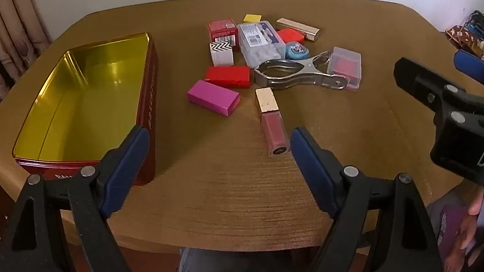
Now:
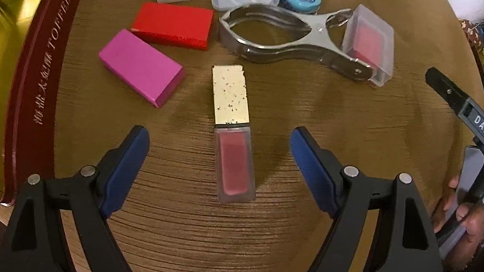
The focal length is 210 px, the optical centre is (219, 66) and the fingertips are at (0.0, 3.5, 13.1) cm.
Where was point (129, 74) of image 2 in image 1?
[208, 99]
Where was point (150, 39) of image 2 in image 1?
[216, 83]
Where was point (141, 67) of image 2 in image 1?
[215, 95]
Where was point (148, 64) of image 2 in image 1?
[218, 93]
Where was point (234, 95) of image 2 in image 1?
[269, 99]
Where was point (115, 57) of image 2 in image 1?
[198, 92]
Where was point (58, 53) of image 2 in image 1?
[153, 95]
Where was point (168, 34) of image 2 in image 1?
[226, 79]
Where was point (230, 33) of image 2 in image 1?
[261, 74]
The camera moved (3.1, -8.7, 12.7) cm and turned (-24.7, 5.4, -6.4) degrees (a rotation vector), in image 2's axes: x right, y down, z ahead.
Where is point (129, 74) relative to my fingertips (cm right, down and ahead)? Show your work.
In image 1: (208, 99)
Lens distortion: small
Corrected for the turn = (208, 99) rotated by (24.7, -5.4, 6.4) degrees = (189, 4)
Shift in y = 4 - 74 = -70 px
Pixels from centre = 4 - 66 = -62 px
Depth = (focal length * move down - pixels from centre * move ahead) / shift = (210 * (-8.7) - (-62) * 12.7) / (-70) = (-1827 - (-787.4)) / (-70) = -1039.6 / (-70) = 14.9 cm
Right of the camera ≈ -6.8 cm
Down from the camera ≈ 0.7 cm
Offset = (right, down, depth) - fingertips = (-6.8, 0.7, 14.9) - (0.0, 3.5, 13.1) = (-6.8, -2.8, 1.8) cm
Would closing now pinch that exact spot? no
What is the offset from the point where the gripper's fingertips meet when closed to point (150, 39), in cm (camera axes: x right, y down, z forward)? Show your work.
In image 1: (216, 83)
Lens distortion: small
Corrected for the turn = (216, 83) rotated by (24.7, -5.4, 6.4) degrees = (198, -12)
Shift in y = -12 - 39 = -51 px
Pixels from centre = -12 - 66 = -78 px
Depth = (focal length * move down - pixels from centre * move ahead) / shift = (210 * (-8.7) - (-78) * 12.7) / (-51) = (-1827 - (-990.6)) / (-51) = -836.4 / (-51) = 16.4 cm
Right of the camera ≈ -5.7 cm
Down from the camera ≈ -2.2 cm
Offset = (right, down, depth) - fingertips = (-5.7, -2.2, 16.4) - (0.0, 3.5, 13.1) = (-5.7, -5.7, 3.3) cm
Would closing now pinch that exact spot? no
